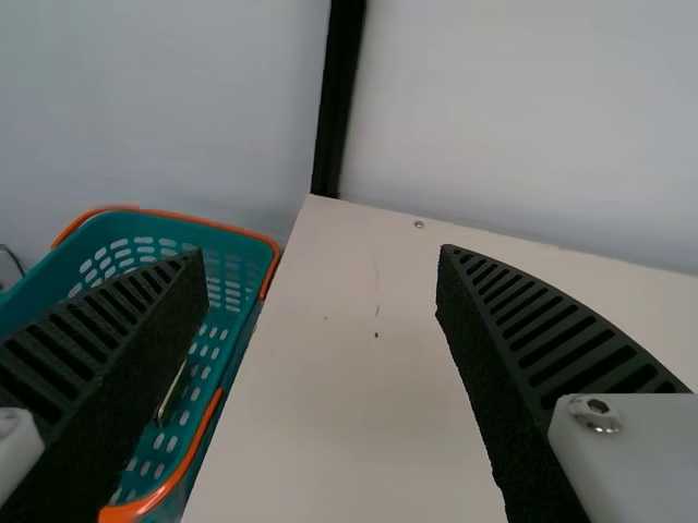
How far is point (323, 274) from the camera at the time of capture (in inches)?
20.28

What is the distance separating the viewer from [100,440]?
8.1 cm

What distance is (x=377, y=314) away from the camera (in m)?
0.486

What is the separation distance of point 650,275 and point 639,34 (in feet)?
1.067

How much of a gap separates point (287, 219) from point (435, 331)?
0.345m

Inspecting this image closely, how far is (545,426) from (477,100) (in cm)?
53.5

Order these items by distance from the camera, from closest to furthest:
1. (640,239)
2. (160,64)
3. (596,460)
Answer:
(596,460) < (160,64) < (640,239)

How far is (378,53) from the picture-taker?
1.706 ft

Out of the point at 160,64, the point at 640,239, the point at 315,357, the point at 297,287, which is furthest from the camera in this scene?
the point at 640,239

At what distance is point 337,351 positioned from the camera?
0.446 meters

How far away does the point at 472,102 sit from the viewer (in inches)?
21.34

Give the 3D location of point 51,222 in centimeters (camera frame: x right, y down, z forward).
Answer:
(-57.9, -6.2, 82.1)

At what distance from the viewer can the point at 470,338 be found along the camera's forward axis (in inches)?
4.21

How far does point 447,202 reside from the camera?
646 millimetres

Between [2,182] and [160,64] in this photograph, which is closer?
[160,64]

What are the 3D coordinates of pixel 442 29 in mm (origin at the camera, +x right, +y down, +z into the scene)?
(108, -262, 492)

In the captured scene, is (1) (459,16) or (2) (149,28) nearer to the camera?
(1) (459,16)

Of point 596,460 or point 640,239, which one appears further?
point 640,239

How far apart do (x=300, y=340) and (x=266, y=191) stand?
31.7 centimetres

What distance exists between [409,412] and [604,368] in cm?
35.5

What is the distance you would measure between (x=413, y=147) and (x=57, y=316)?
0.550 m

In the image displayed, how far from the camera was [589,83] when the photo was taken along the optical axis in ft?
1.661

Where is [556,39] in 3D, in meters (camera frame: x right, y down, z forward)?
(0.237, -0.246, 0.481)
